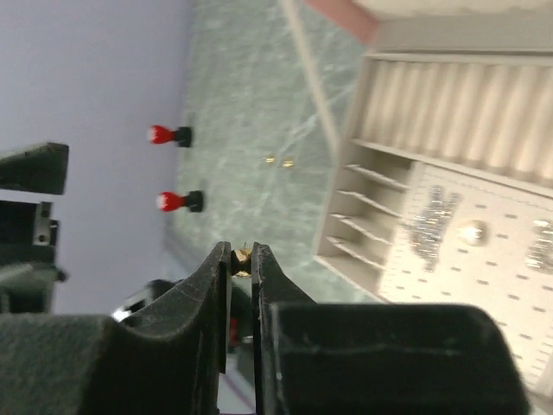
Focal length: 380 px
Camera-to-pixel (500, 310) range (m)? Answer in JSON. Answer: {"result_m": 0.210}
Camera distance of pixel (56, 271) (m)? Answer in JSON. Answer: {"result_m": 0.197}
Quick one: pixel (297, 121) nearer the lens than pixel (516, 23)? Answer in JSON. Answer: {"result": false}
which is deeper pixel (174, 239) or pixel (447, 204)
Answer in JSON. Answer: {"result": "pixel (174, 239)"}
